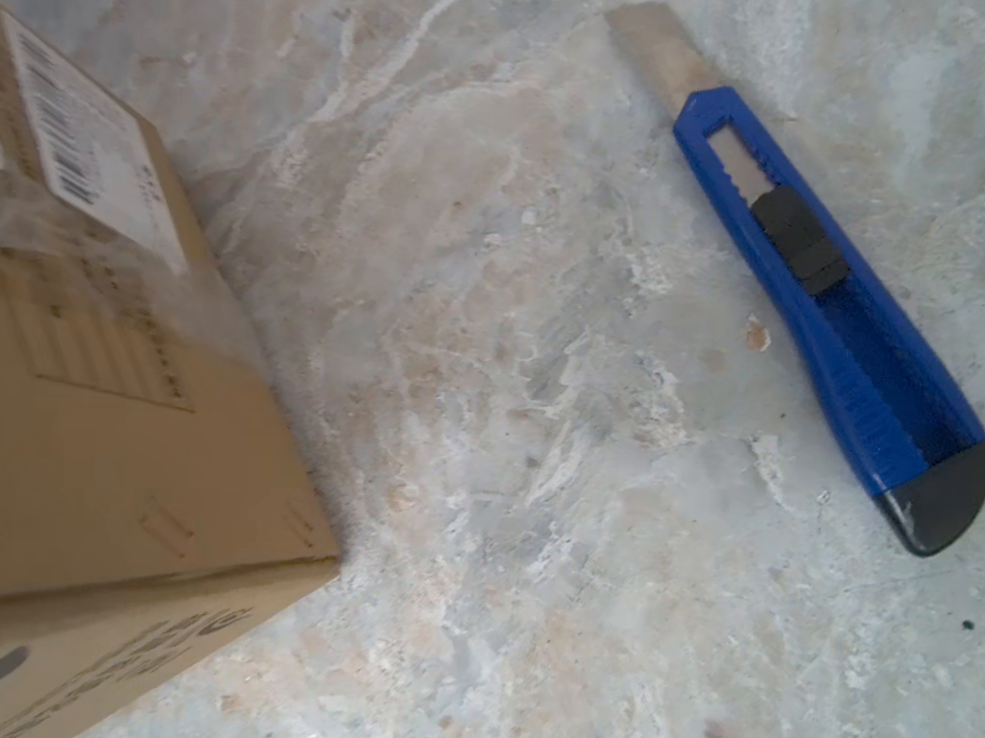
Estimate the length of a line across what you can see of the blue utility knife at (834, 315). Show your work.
Real size ≈ 20.5 cm
Endpoints: (638, 5), (968, 527)
Apparent size = √((968 - 638)² + (527 - 5)²) = 618 px
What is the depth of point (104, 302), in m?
0.19
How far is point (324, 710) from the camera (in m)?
0.25
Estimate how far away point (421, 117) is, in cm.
27.2
